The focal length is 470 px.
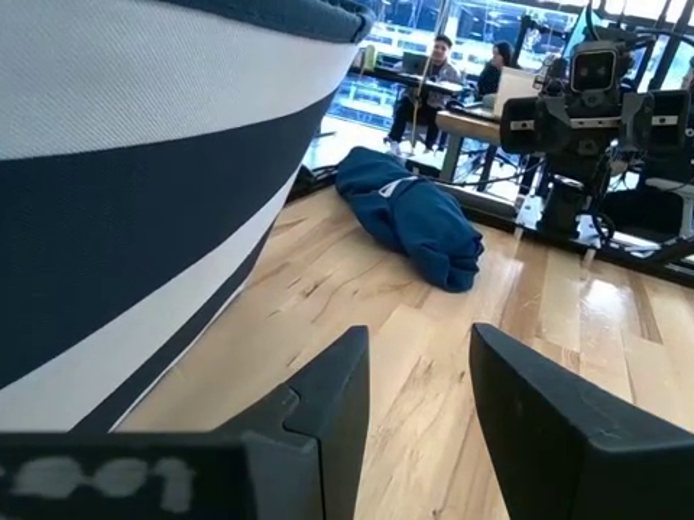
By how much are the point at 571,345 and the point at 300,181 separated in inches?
17.61

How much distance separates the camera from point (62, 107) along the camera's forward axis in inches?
2.91

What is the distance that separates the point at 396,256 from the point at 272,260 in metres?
0.153

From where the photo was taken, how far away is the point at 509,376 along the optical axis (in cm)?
7.9

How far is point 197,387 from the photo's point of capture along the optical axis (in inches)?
12.79

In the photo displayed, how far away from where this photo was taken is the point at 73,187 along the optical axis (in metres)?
0.087

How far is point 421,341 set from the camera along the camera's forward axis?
0.417m

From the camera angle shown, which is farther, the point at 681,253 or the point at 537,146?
the point at 681,253

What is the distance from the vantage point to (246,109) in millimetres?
135

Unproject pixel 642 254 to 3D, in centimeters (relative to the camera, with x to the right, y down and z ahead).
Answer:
(44.8, -0.8, 67.3)

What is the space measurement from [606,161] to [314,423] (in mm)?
681

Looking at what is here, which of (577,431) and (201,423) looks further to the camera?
(201,423)

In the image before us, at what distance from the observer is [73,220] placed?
0.092m

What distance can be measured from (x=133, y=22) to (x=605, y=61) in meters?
0.563

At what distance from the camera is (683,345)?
0.484 m

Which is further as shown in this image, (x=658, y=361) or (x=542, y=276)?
(x=542, y=276)

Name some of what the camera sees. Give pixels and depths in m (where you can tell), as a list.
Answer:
- tabletop [420, 379]: 0.367 m
- table [446, 85]

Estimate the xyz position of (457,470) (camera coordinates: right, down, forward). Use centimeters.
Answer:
(7.0, 13.4, 29.0)
